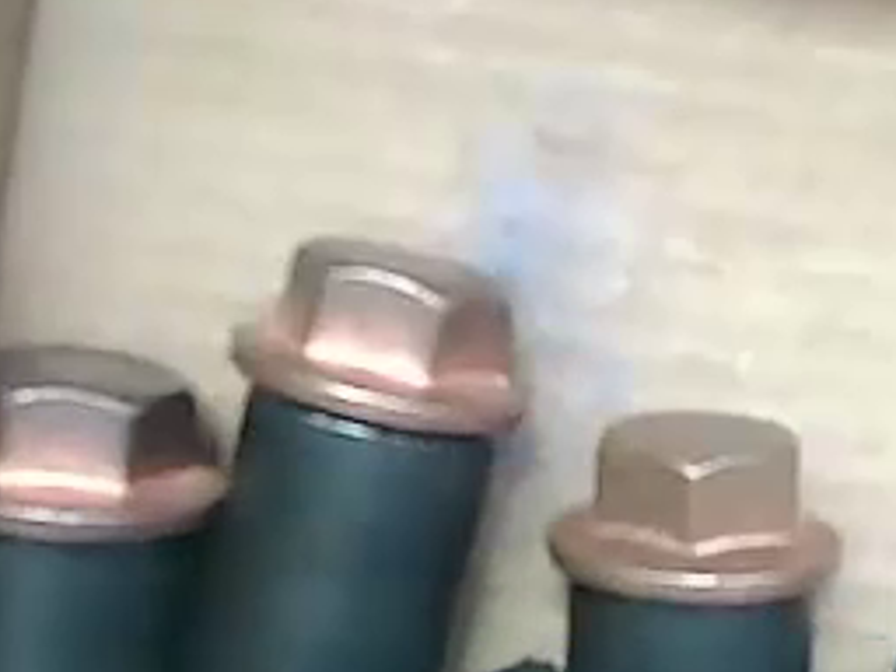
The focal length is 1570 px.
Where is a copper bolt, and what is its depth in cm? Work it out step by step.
Position in the image: (397, 337)
Edges: (275, 307), (516, 367)
Size in the image = sqrt((516 - 275)**2 + (367 - 307)**2) = 248 px
Actual size ~ 1.6 cm
Distance from the camera = focal length * actual size / size in the image = 1570 * 1.6 / 248 = 10.1 cm
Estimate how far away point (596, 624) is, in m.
0.105
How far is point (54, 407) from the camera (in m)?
0.100
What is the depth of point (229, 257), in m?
0.116
